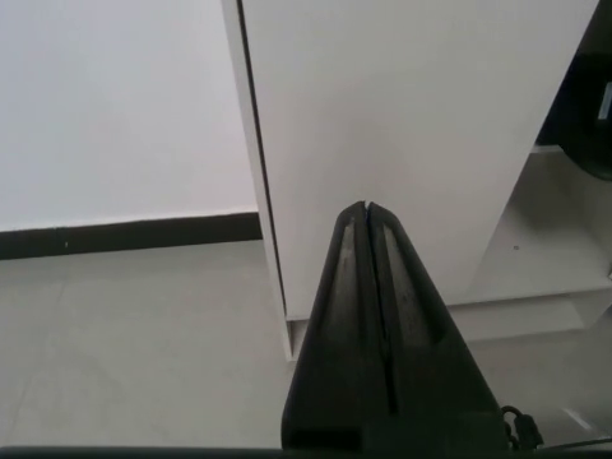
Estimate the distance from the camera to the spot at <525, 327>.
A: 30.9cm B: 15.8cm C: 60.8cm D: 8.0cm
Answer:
C
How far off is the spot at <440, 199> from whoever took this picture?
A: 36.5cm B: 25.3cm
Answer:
A
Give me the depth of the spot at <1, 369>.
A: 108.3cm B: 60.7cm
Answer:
B
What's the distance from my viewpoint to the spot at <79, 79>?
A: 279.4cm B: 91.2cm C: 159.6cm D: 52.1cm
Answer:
D
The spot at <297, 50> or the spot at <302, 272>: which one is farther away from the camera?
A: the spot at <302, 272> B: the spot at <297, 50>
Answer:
A
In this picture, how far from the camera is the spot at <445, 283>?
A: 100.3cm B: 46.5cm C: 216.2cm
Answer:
B
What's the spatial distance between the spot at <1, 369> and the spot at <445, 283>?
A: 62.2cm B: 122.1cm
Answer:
A
